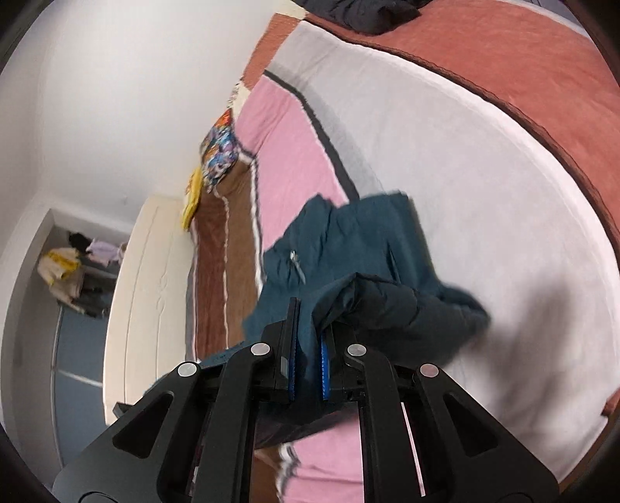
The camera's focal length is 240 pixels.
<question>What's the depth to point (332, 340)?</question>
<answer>Roughly 89 mm.</answer>
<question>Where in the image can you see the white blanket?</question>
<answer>(465, 186)</answer>
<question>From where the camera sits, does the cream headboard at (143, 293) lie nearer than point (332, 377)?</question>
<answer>no</answer>
